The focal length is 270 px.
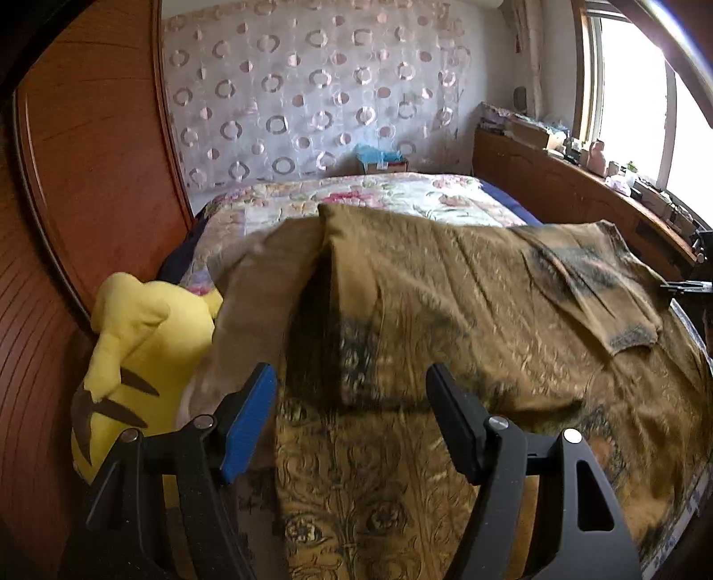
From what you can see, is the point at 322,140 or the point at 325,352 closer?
the point at 325,352

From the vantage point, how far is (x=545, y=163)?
119.5 cm

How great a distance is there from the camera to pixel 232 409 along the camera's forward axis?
0.263 feet

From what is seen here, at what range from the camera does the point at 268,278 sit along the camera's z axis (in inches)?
8.85

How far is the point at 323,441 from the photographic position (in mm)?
127

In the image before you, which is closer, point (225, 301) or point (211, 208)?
point (225, 301)

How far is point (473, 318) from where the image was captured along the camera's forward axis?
0.615 feet

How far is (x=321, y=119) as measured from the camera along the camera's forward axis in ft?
5.00

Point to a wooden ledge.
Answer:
[579,201]

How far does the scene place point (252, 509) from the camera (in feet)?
0.36

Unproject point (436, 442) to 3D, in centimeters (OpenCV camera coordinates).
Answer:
(4.6, 7.4, 12.6)

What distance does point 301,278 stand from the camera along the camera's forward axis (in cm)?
20.6

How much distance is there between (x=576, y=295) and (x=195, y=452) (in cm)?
32.5

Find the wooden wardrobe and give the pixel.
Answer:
(80, 188)

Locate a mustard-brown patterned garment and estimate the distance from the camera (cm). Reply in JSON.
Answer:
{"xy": [468, 304], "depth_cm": 19.9}

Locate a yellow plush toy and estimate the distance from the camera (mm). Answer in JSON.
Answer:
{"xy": [143, 348], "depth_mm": 289}

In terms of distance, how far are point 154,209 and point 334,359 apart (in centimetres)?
86.3

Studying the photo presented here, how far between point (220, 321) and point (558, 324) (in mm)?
290

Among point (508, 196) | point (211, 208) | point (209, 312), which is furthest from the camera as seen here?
point (508, 196)

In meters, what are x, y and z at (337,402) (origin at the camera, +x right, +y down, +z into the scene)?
(-0.006, 0.054, 0.141)

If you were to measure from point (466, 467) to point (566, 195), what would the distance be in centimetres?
172.5
